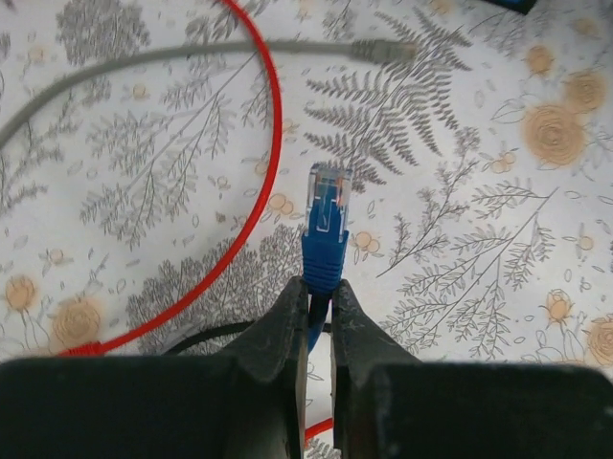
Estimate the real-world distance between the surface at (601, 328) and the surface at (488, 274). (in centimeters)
8.2 cm
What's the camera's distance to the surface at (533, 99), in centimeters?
28.0 cm
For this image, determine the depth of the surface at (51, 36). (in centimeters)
28.1 cm
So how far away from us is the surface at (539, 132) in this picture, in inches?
10.9 in
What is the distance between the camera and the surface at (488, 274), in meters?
0.260 m
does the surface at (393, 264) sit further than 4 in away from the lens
Yes
